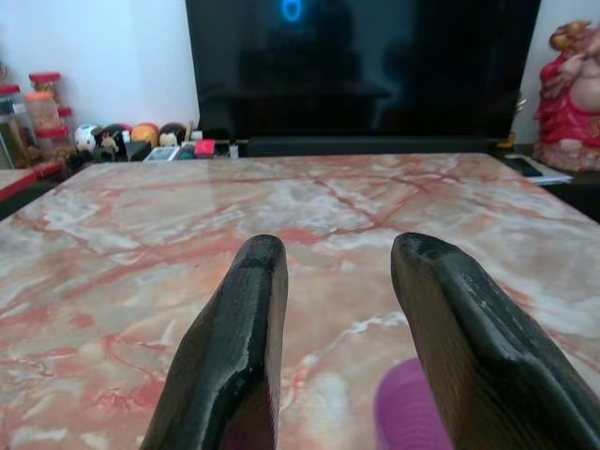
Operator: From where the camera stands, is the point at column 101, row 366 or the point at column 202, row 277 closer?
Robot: The nearer one is the point at column 101, row 366.
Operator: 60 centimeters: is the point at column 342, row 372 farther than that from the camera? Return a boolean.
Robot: false
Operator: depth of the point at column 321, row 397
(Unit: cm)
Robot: The depth is 27.1 centimeters.
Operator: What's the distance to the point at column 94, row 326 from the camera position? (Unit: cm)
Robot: Approximately 34.7 centimeters.
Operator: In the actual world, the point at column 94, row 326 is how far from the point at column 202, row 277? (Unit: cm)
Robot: Roughly 11.1 centimeters.
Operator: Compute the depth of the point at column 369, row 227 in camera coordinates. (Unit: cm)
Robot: Around 50.6 centimeters.
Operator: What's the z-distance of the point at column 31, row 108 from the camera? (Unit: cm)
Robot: Roughly 122.2 centimeters.
